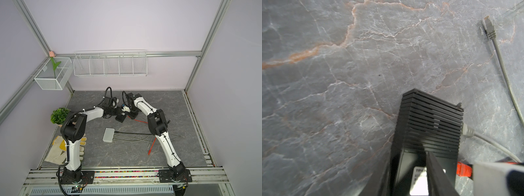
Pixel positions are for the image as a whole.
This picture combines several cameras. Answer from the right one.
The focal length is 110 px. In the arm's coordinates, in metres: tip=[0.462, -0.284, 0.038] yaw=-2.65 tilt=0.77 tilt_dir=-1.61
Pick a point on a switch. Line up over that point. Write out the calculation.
Switch: pixel (429, 121)
Going straight down, the gripper lands at: (405, 160)
Offset right in the picture ~ 0.022 m
Offset up in the picture ~ 0.030 m
Picture right, in the arm's axes = (cos(yaw), sin(yaw)) = (cos(-2.65), sin(-2.65)) = (-0.882, -0.472)
Picture up, in the arm's axes = (-sin(yaw), cos(yaw)) = (0.472, -0.882)
Move = offset right * picture right + offset up * picture up = 0.022 * (-0.882, -0.472) + 0.030 * (0.472, -0.882) = (-0.005, -0.037) m
New position = tip + move = (0.462, -0.284) + (-0.005, -0.037) = (0.457, -0.321) m
Distance to move = sqrt((-0.005)**2 + (-0.037)**2) = 0.037 m
Already lined up (within 0.02 m)? 0.037 >= 0.02, so no
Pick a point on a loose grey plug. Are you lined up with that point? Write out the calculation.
Loose grey plug: pixel (489, 27)
Going straight down, the gripper lands at: (405, 160)
Offset right in the picture ~ 0.181 m
Offset up in the picture ~ 0.194 m
Picture right, in the arm's axes = (cos(yaw), sin(yaw)) = (cos(-2.65), sin(-2.65)) = (-0.882, -0.472)
Picture up, in the arm's axes = (-sin(yaw), cos(yaw)) = (0.472, -0.882)
Move = offset right * picture right + offset up * picture up = 0.181 * (-0.882, -0.472) + 0.194 * (0.472, -0.882) = (-0.068, -0.257) m
New position = tip + move = (0.462, -0.284) + (-0.068, -0.257) = (0.394, -0.541) m
Distance to move = sqrt((-0.068)**2 + (-0.257)**2) = 0.266 m
Lined up (within 0.02 m)? 0.266 >= 0.02, so no
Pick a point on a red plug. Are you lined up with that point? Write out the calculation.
Red plug: pixel (463, 168)
Going straight down, the gripper lands at: (405, 160)
Offset right in the picture ~ 0.083 m
Offset up in the picture ~ -0.023 m
Picture right, in the arm's axes = (cos(yaw), sin(yaw)) = (cos(-2.65), sin(-2.65)) = (-0.882, -0.472)
Picture up, in the arm's axes = (-sin(yaw), cos(yaw)) = (0.472, -0.882)
Move = offset right * picture right + offset up * picture up = 0.083 * (-0.882, -0.472) + (-0.023) * (0.472, -0.882) = (-0.084, -0.019) m
New position = tip + move = (0.462, -0.284) + (-0.084, -0.019) = (0.378, -0.303) m
Distance to move = sqrt((-0.084)**2 + (-0.019)**2) = 0.086 m
Lined up (within 0.02 m)? 0.086 >= 0.02, so no
